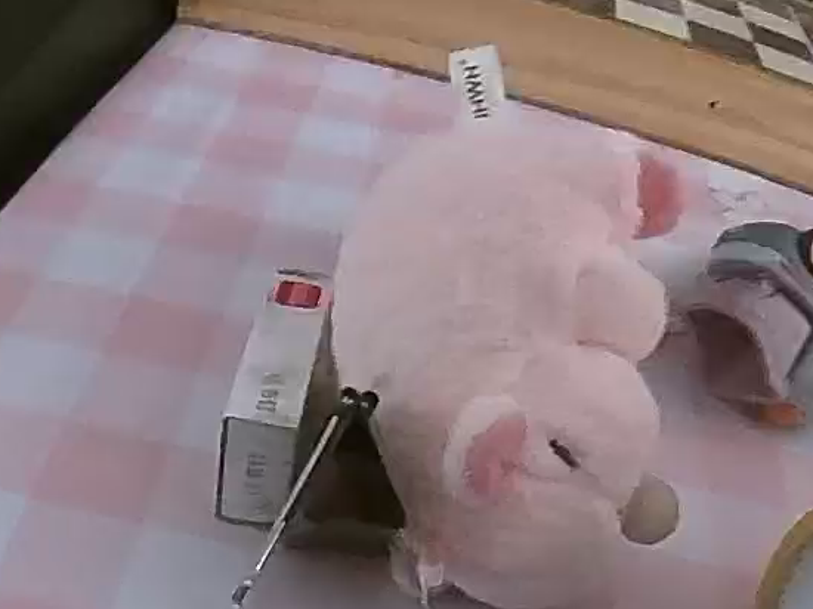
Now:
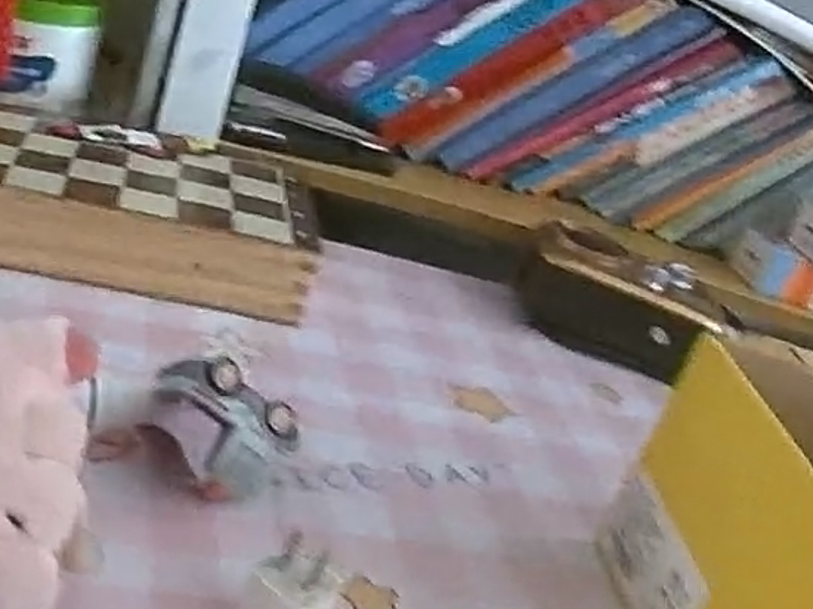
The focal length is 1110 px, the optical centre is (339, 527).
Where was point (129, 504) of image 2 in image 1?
[668, 421]
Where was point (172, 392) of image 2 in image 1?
[748, 267]
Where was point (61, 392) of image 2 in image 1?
[627, 250]
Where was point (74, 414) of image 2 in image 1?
[648, 286]
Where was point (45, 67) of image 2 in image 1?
out of view
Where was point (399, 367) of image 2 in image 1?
out of view
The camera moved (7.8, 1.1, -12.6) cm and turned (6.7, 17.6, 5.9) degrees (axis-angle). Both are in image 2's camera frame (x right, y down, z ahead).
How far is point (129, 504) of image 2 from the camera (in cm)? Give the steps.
Match in image 1: (668, 421)
Lens distortion: too large to triangulate
Depth ≈ 43.0 cm
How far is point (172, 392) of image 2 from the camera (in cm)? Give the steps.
Match in image 1: (748, 267)
Lens distortion: too large to triangulate
Depth ≈ 42.7 cm
